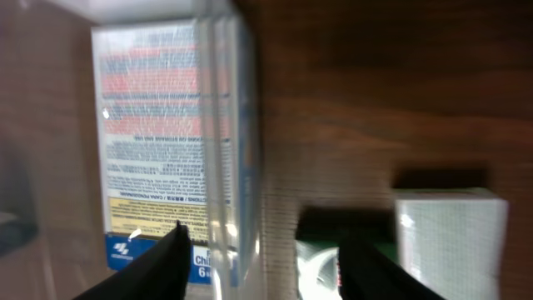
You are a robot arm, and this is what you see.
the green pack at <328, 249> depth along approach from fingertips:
5.4 cm.
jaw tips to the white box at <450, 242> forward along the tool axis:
4.3 cm.
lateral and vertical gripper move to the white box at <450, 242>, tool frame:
10.4 cm to the right and 3.8 cm down.
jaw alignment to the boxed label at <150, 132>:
7.7 cm to the left and 0.5 cm up.
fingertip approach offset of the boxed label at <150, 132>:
9.7 cm.
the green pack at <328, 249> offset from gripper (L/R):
4.0 cm to the right.
